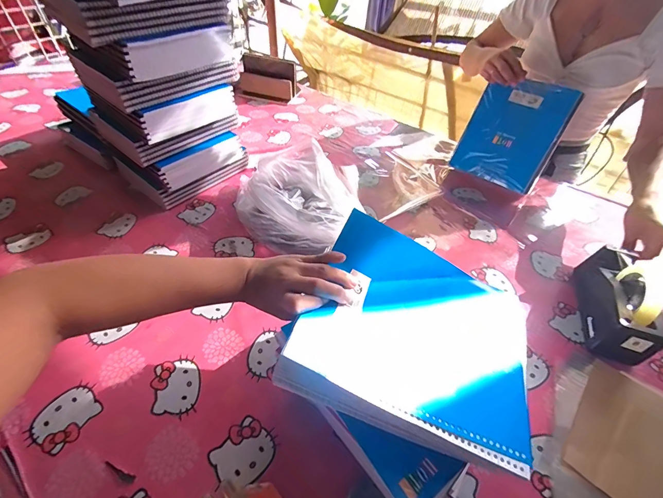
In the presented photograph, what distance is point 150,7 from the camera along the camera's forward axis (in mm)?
545

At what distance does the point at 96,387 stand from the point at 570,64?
119.8 centimetres

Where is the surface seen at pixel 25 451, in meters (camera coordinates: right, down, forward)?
(-0.401, 0.265, 0.439)

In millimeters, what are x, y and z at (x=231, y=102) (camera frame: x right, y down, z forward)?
(-223, -325, 746)

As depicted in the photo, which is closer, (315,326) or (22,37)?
(315,326)

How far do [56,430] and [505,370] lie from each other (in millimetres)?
581

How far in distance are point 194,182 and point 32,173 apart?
421mm

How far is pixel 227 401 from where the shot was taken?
49.4 centimetres

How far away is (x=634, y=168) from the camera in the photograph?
2.683 feet

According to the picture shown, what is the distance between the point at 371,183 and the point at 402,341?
60.0cm

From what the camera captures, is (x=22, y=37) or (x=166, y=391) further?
(x=22, y=37)

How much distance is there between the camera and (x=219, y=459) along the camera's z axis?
446 mm

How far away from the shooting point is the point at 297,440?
46.3 centimetres

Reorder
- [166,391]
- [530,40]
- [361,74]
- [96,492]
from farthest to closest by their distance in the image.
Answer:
1. [361,74]
2. [530,40]
3. [166,391]
4. [96,492]

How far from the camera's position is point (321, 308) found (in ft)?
1.164

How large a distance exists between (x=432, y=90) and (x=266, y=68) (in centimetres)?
83.0

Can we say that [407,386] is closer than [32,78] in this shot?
Yes

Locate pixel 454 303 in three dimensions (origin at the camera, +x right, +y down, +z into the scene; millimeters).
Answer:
(153, 68, 418)

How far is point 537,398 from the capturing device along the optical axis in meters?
0.526

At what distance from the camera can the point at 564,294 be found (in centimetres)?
67.4

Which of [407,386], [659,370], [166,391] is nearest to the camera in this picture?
[407,386]

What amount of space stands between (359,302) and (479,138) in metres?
0.720

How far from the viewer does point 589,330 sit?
594mm
